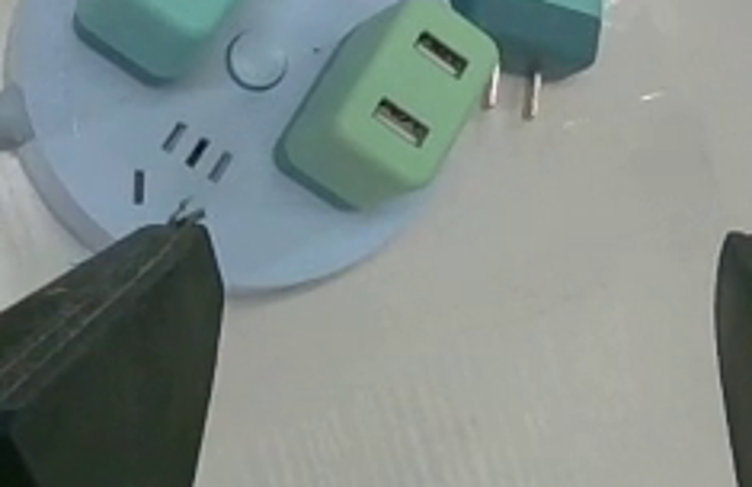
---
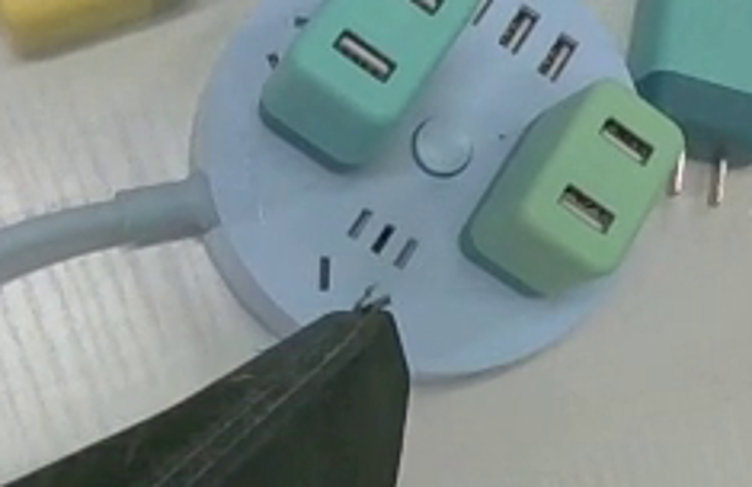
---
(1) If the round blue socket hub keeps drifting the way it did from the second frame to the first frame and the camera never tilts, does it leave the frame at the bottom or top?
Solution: top
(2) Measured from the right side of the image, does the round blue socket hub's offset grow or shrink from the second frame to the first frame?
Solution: grow
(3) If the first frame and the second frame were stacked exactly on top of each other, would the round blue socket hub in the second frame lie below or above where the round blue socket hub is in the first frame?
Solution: below
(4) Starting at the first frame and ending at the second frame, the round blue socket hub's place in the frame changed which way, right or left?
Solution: right
